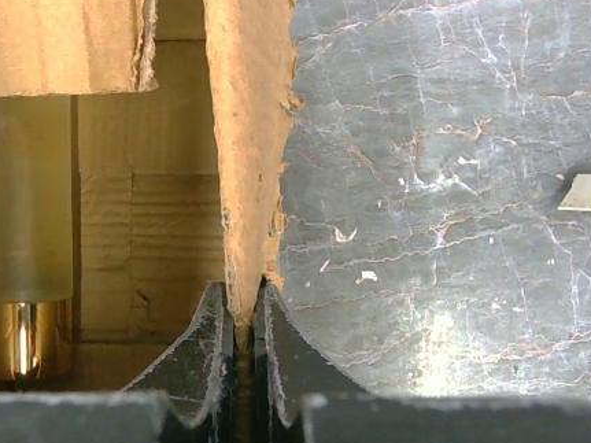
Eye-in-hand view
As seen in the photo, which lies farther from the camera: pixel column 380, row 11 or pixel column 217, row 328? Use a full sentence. Of pixel column 380, row 11 and pixel column 217, row 328, the more distant from the viewpoint is pixel column 380, row 11.
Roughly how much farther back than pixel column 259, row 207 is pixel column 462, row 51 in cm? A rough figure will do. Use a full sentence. The additional distance from the camera to pixel column 462, row 51, beyond pixel column 259, row 207, is 16 cm.
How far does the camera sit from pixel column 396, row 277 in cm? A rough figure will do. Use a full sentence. The camera is separated from pixel column 396, row 277 by 28 cm.
